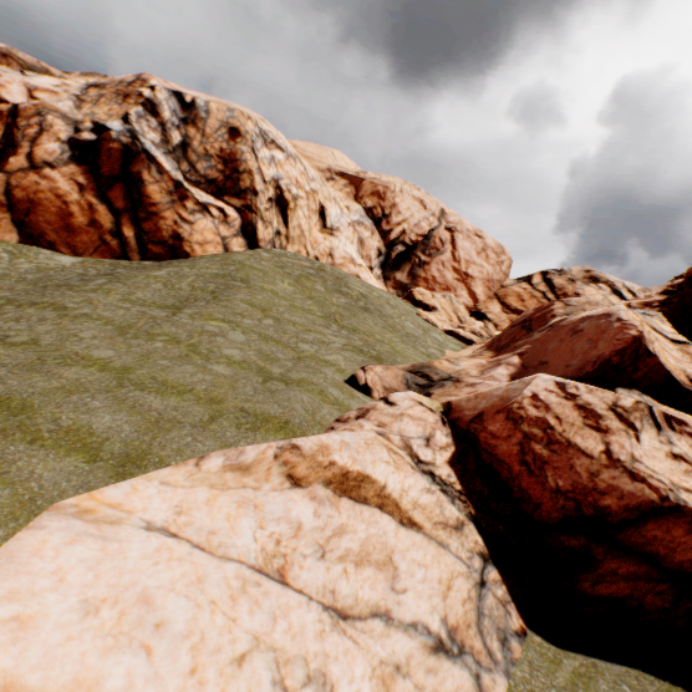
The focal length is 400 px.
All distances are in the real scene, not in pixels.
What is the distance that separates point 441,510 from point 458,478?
3.75ft

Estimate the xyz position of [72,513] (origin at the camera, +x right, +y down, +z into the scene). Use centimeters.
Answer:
(-386, 237, 537)

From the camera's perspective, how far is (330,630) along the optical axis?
18.6 ft

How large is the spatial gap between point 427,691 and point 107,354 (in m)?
12.2

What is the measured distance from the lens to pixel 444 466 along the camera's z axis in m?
9.69

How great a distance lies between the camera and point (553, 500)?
28.8ft

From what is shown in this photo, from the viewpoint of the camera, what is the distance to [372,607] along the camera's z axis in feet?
21.0

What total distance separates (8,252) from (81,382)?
20.2m

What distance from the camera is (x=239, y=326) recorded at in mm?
17313

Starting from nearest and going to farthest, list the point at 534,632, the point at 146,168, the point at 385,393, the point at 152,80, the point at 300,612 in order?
the point at 300,612
the point at 534,632
the point at 385,393
the point at 146,168
the point at 152,80

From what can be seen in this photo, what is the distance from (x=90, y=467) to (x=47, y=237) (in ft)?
83.6

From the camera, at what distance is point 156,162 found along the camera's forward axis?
27530mm

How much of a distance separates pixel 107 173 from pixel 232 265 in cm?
1079

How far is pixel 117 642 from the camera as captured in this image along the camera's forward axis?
3.99 meters

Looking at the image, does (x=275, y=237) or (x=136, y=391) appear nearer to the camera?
(x=136, y=391)

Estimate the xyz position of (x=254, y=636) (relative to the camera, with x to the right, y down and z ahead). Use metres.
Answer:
(-1.18, 3.72, 4.93)

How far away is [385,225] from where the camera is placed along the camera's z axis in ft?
169

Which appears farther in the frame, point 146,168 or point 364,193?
point 364,193

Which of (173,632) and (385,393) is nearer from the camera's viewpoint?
(173,632)

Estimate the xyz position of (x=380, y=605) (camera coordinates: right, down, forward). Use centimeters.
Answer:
(56, 429, 648)

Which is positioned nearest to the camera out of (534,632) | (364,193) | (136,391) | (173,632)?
(173,632)

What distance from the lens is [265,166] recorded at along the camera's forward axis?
110 feet

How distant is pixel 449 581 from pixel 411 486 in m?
1.91
